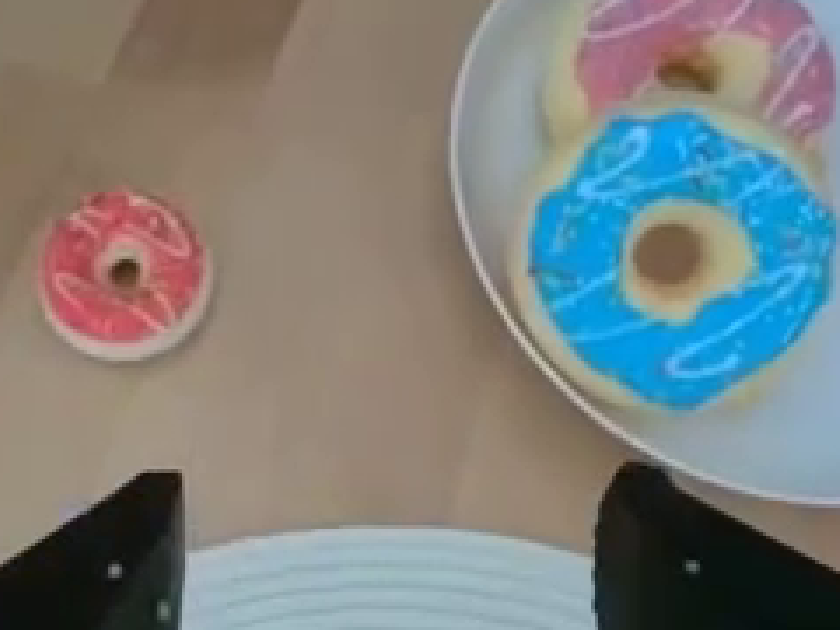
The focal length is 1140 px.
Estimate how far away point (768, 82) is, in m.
0.317
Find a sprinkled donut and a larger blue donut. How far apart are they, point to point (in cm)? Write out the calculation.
Sprinkled donut: at (124, 285), depth ~ 32.3 cm
Larger blue donut: at (659, 159), depth ~ 28.6 cm
Offset in the image plane ~ 14.4 cm
Depth offset = 32.3 - 28.6 = 3.7 cm
Straight-line distance = sqrt(offset in the image plane**2 + depth offset**2) = sqrt(14.4**2 + 3.7**2) = 14.9 cm
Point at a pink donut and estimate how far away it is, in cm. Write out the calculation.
Position in the image: (691, 22)
Edge pixels: (563, 44), (832, 52)
Span in the image = sqrt((832 - 563)**2 + (52 - 44)**2) = 269 px
True span ~ 7.6 cm
Depth = focal length * true span / span in the image = 1140 * 7.6 / 269 = 32.2 cm
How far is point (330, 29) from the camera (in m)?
0.359
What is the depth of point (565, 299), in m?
0.294
